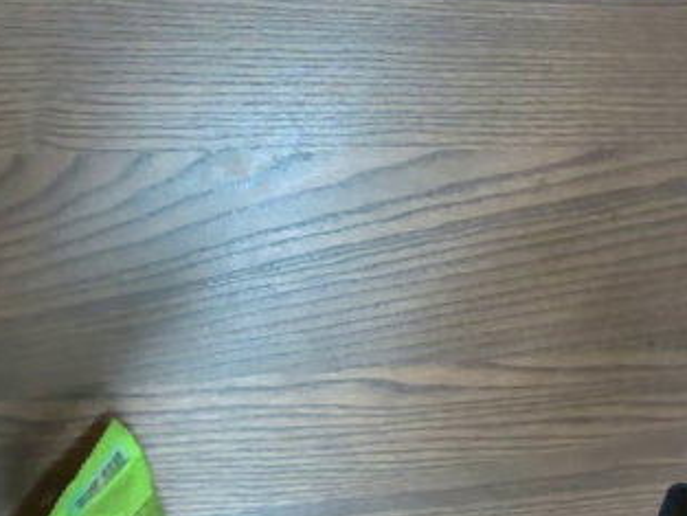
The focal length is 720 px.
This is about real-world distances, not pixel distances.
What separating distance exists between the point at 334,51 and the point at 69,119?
14.3cm

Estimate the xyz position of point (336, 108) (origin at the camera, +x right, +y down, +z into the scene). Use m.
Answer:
(-0.005, -0.080, 0.384)

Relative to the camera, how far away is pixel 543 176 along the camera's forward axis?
1.395ft

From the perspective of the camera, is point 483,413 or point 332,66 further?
point 483,413

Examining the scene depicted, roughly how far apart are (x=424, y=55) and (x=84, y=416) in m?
0.264

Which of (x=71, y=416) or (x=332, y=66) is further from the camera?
(x=332, y=66)

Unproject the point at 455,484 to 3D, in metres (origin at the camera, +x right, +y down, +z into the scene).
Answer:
(0.063, 0.130, 0.416)

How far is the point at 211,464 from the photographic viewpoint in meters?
0.370

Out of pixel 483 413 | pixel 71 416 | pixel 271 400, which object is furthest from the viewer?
pixel 483 413

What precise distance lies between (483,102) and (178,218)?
0.183 m

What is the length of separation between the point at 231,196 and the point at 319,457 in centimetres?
15.0

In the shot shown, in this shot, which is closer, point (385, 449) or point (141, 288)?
point (141, 288)

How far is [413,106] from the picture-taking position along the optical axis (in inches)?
15.67

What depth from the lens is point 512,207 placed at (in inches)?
16.51

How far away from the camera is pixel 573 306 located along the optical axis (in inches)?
17.13

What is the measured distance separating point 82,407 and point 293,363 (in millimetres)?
111

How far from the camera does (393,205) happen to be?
39.7 centimetres

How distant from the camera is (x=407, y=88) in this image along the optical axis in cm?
39.7

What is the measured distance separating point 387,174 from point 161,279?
0.135m

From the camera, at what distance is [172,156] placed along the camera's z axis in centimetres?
35.7

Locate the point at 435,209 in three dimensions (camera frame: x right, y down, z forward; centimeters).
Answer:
(5.0, -2.7, 40.5)

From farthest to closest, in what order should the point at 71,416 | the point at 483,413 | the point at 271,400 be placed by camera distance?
the point at 483,413 > the point at 271,400 > the point at 71,416

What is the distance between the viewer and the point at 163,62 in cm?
35.4
